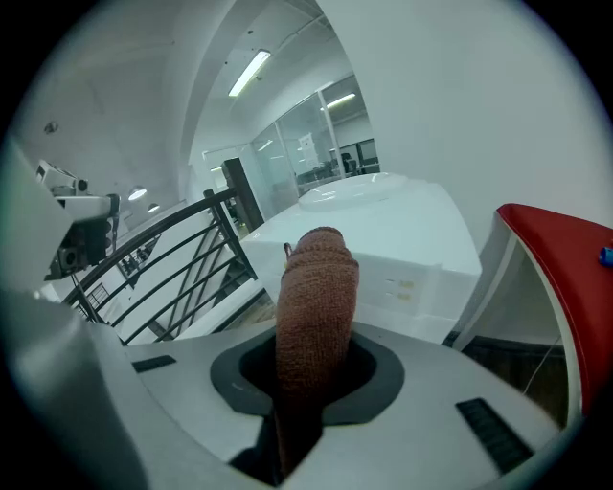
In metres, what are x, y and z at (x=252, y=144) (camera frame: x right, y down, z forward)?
(-1.570, -2.808, 3.310)

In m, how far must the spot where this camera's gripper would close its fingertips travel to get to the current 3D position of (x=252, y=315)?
1.302

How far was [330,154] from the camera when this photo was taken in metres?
2.381

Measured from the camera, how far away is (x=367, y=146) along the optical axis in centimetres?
463.0

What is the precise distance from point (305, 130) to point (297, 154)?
1.741 feet

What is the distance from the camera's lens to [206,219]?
2143 mm

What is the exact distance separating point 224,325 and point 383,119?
1.669 meters

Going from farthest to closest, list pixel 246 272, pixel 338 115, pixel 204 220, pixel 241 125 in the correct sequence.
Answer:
pixel 338 115, pixel 241 125, pixel 204 220, pixel 246 272

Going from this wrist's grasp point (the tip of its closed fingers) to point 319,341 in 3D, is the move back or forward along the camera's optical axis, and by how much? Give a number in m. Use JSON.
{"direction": "back", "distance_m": 0.047}

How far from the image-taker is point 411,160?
0.338m

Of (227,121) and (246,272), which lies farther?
(227,121)

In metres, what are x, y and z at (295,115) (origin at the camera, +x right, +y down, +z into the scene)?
(-0.288, -2.600, 2.271)

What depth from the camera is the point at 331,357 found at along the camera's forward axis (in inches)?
2.34

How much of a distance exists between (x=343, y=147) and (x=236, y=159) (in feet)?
17.584

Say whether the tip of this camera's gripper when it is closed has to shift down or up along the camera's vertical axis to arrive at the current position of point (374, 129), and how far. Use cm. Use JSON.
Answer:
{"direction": "up", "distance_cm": 41.3}

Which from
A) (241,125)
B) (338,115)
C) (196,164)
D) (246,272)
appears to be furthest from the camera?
(338,115)

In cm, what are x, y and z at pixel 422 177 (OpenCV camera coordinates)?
(33.5, -20.7, 34.3)

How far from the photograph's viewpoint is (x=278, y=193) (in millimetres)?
3775

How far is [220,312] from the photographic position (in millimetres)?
1186

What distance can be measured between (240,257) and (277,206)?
120.50 inches

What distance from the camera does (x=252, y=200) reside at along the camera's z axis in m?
1.302

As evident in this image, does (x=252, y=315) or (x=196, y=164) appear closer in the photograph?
(x=252, y=315)

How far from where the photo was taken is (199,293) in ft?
6.566

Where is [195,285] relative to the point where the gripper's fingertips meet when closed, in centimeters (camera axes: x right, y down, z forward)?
(-97.9, 28.1, 93.5)

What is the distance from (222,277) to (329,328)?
8.896 ft

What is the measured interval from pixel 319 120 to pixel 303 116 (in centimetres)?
38.7
